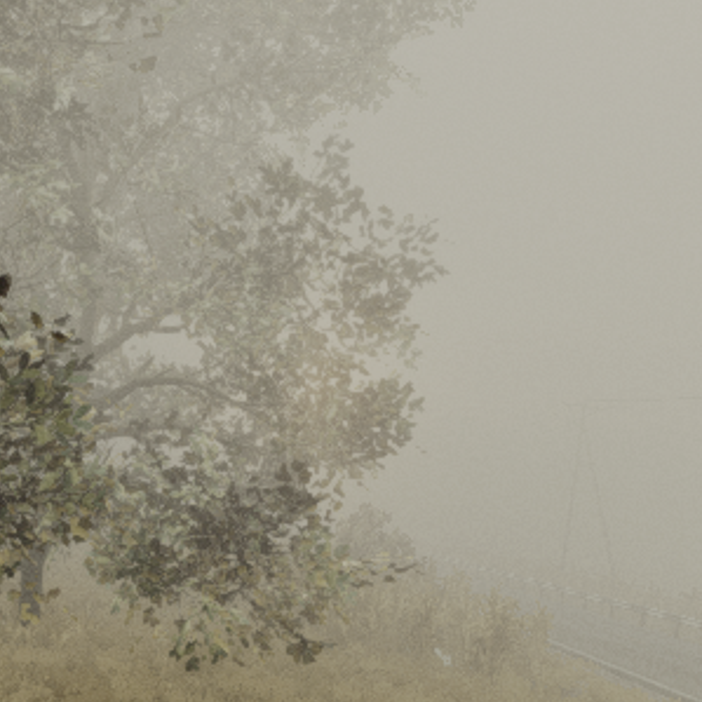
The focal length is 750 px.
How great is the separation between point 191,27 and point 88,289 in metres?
6.23

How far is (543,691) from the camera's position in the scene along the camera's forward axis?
1530cm

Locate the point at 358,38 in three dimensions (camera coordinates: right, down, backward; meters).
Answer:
(-0.03, -5.31, -14.37)

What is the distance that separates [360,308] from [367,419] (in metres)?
2.11

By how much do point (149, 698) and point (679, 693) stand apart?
514 inches

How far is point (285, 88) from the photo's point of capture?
14110 millimetres

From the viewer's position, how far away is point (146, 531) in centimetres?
1131

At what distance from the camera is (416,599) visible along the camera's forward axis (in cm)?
1693

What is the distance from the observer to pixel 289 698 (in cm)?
1104

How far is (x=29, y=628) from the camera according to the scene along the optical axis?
1229 centimetres

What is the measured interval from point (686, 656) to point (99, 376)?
61.9 ft

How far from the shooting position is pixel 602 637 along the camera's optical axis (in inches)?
961

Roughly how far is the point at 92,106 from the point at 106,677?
11.8m

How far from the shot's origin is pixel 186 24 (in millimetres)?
14852

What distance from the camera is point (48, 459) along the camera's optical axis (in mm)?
7666

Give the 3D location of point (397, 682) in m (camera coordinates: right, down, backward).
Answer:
(0.86, 6.35, -13.74)

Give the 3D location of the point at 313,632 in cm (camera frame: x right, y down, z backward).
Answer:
(-91, 664, -1675)
